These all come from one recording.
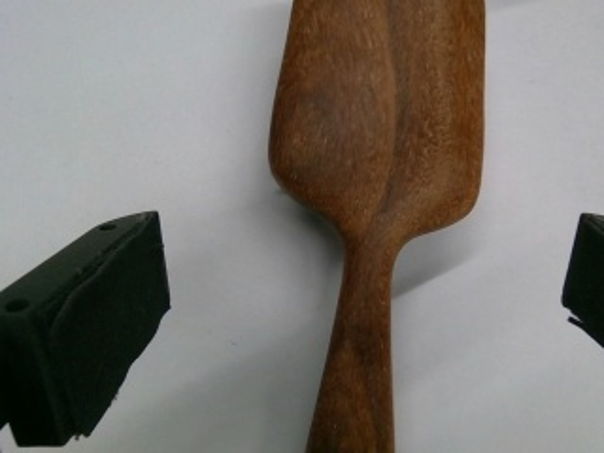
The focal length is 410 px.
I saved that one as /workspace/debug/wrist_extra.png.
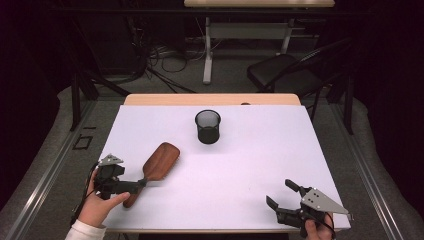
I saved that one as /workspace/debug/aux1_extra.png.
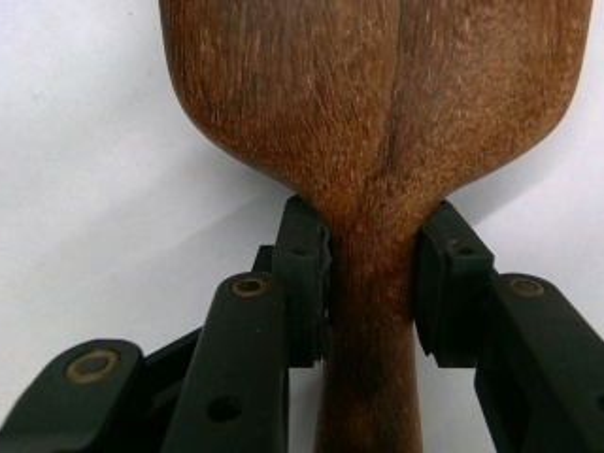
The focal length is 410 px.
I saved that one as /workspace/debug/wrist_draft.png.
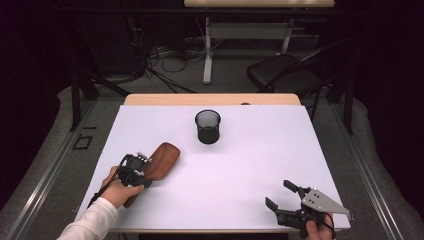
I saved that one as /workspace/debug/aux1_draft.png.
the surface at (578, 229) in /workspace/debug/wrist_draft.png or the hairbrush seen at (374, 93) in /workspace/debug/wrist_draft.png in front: the hairbrush seen at (374, 93) in /workspace/debug/wrist_draft.png
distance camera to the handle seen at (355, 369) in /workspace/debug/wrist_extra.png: 0.127 m
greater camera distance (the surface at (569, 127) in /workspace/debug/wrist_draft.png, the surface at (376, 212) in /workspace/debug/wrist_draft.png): the surface at (569, 127) in /workspace/debug/wrist_draft.png
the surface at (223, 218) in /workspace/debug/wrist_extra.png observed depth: 0.170 m
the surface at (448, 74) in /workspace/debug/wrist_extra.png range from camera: 0.153 m
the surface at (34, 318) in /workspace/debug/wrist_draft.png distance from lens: 0.117 m
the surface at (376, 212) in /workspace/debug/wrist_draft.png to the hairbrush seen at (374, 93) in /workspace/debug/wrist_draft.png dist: 0.021 m
